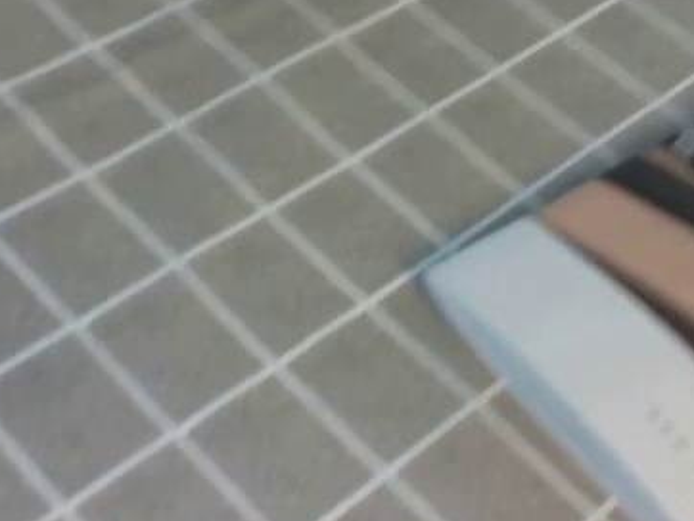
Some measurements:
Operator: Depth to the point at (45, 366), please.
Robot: 13.5 in
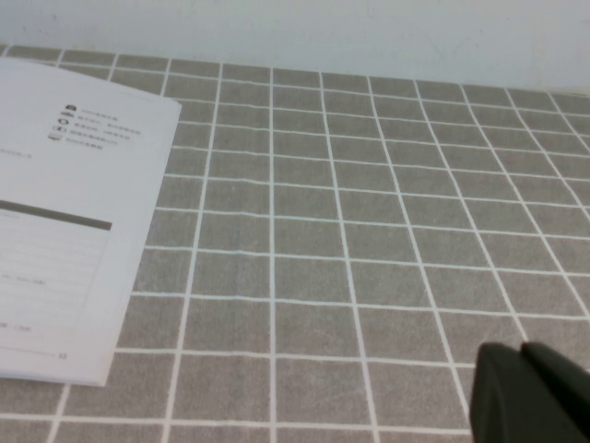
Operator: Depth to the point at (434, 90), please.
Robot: 21.9 in
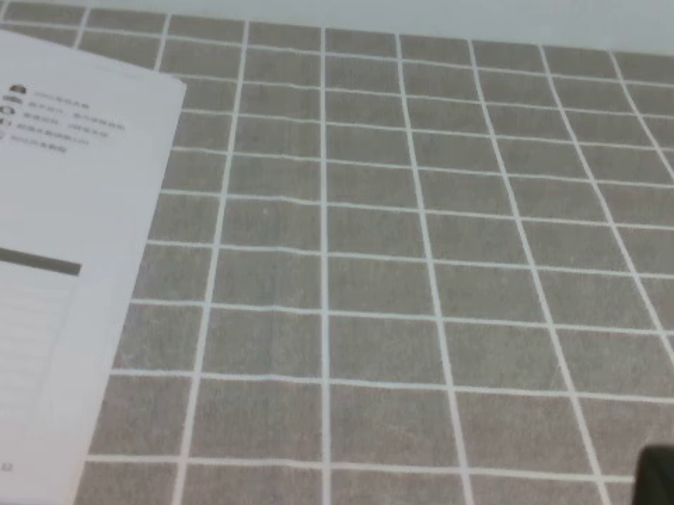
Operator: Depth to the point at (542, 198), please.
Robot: 17.2 in
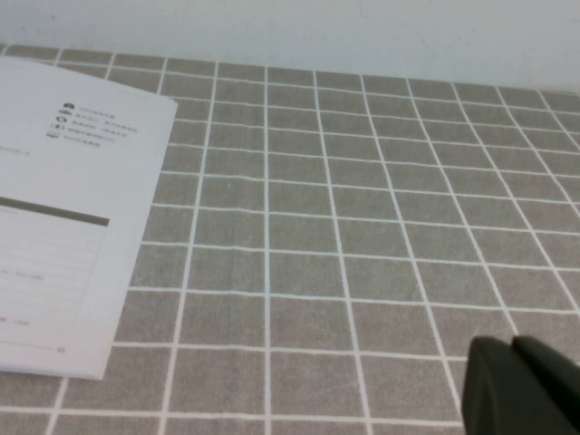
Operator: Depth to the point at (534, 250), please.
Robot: 15.5 in
